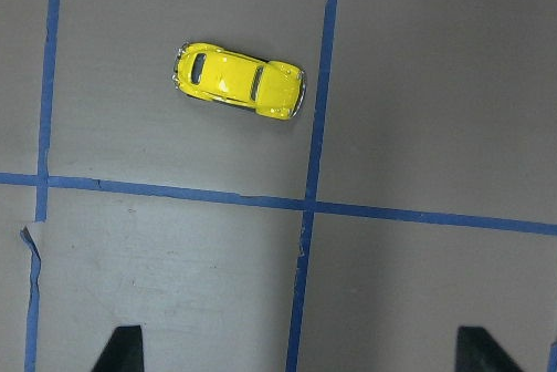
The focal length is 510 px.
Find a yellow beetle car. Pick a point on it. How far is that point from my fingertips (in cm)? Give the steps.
Where the fingertips would meet: pixel (295, 338), depth ≈ 16.0 cm
Yellow beetle car: pixel (210, 72), depth ≈ 42.6 cm
Forward = object depth − fingertip depth = 42.6 − 16.0 = 26.6 cm
Right of the fingertips ≈ -5.1 cm
Down from the fingertips ≈ -12.5 cm
Total distance = √(forward² + right² + down²) = √(26.6² + (-5.1)² + (-12.5)²) = 29.8 cm
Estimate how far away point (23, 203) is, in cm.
46.3
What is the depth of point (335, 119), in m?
0.457
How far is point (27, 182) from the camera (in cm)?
46.1
